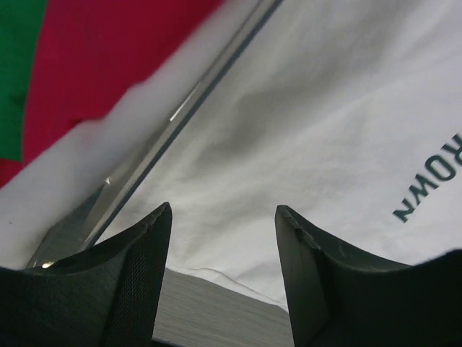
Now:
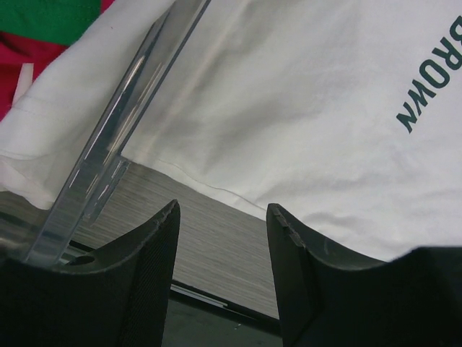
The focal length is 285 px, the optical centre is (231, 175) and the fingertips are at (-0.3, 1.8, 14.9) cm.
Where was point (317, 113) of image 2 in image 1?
[309, 209]
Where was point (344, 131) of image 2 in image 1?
[335, 225]
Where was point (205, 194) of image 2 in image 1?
[185, 273]
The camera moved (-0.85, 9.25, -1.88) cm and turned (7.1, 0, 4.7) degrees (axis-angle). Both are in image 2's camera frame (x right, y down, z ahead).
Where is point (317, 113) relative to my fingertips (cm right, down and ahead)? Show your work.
In image 1: (309, 209)
Lens distortion: small
Without the rotation = (309, 209) rotated by (-7.1, 0, -4.7) degrees = (315, 239)
Parallax in y = 239 - 113 = 126 px
Pixels from centre = 239 - 175 = 64 px
Depth = (focal length * move down - pixels from centre * move ahead) / parallax = (285 * 9.25 - 64 * (-1.88)) / 126 = (2636.25 - (-120.32)) / 126 = 2756.57 / 126 = 21.9 cm
Right of the camera = (x - centre x) * depth / focal length = (317 - 231) * 21.9 / 285 = 6.6 cm
Down from the camera = (y - centre y) * depth / focal length = (113 - 175) * 21.9 / 285 = -4.8 cm
Offset = (right, down, depth) - fingertips = (6.6, -4.8, 21.9) - (-0.3, 1.8, 14.9) = (6.9, -6.6, 7.0) cm
Would closing now pinch that exact spot? no
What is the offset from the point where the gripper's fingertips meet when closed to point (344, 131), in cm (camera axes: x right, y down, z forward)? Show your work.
In image 1: (335, 225)
Lens distortion: small
Without the rotation = (335, 225) rotated by (-7.1, 0, -4.7) degrees = (343, 253)
Parallax in y = 253 - 131 = 122 px
Pixels from centre = 253 - 175 = 78 px
Depth = (focal length * move down - pixels from centre * move ahead) / parallax = (285 * 9.25 - 78 * (-1.88)) / 122 = (2636.25 - (-146.64)) / 122 = 2782.89 / 122 = 22.8 cm
Right of the camera = (x - centre x) * depth / focal length = (344 - 231) * 22.8 / 285 = 9.0 cm
Down from the camera = (y - centre y) * depth / focal length = (131 - 175) * 22.8 / 285 = -3.5 cm
Offset = (right, down, depth) - fingertips = (9.0, -3.5, 22.8) - (-0.3, 1.8, 14.9) = (9.3, -5.3, 7.9) cm
Would closing now pinch that exact spot? no
